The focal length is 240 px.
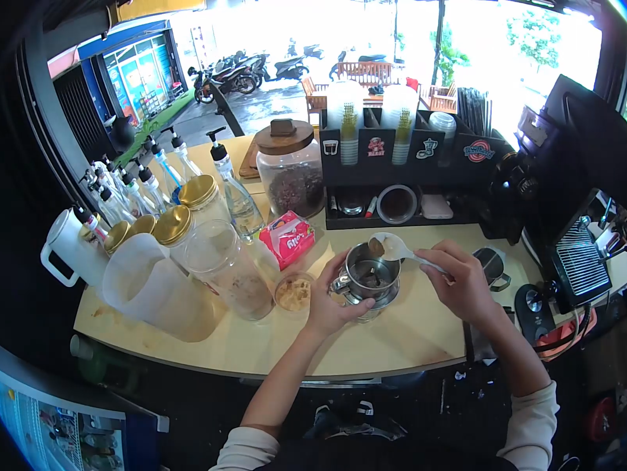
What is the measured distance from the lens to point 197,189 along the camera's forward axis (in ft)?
1.891

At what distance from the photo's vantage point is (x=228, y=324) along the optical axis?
1.462 feet

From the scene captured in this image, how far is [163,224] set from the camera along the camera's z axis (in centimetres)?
40.2

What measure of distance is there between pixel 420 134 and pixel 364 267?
276 mm

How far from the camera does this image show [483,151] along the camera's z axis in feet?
1.328

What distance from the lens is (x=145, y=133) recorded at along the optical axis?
3.747m

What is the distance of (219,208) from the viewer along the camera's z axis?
1.612ft

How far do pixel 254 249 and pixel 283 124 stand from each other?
0.964 feet

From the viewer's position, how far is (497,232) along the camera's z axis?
482 millimetres

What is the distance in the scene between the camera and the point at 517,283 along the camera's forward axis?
420 millimetres

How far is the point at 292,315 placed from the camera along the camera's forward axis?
451 millimetres

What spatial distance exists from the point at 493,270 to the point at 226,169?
0.569m

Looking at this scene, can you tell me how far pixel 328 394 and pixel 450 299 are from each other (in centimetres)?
114.8

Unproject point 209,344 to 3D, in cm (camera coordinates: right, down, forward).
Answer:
(-21.3, 21.6, 41.6)

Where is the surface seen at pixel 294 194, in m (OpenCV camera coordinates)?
(-0.045, -0.096, 0.559)

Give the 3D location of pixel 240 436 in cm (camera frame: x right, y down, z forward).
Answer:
(-11.4, 28.9, 24.8)

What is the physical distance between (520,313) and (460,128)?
0.440m
